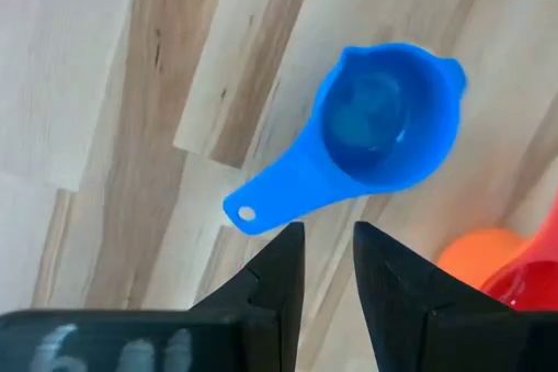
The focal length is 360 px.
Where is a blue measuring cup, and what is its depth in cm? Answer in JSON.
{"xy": [372, 145], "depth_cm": 22.3}
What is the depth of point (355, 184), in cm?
18.4
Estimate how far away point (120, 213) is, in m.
0.223
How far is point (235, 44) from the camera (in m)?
0.205
